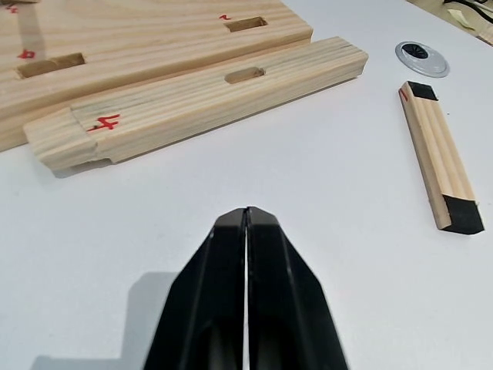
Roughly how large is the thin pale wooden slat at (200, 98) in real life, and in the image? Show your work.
Actual size ≈ 23.4 cm
Edge pixels: (35, 152), (357, 48)
Size in the image = √((357 − 35)² + (152 − 48)²) = 338 px
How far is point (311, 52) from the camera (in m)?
0.183
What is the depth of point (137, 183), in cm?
13.6
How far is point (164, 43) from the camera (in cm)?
15.8
